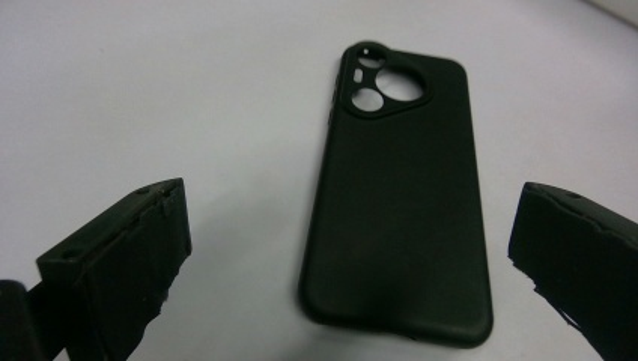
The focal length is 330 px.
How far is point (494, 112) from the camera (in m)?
0.20
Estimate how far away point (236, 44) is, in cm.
21.1
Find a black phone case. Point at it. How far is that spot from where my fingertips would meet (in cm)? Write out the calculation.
Where the fingertips would meet: at (348, 186), depth: about 11.2 cm
Black phone case: at (399, 203), depth: about 14.9 cm
Ahead = object depth - fingertip depth = 14.9 - 11.2 = 3.7 cm
Right of the fingertips: about 2.7 cm
Down from the fingertips: about 0.8 cm
Distance = sqrt(ahead^2 + right^2 + down^2) = sqrt(3.7^2 + 2.7^2 + 0.8^2) = 4.6 cm
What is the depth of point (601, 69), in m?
0.22
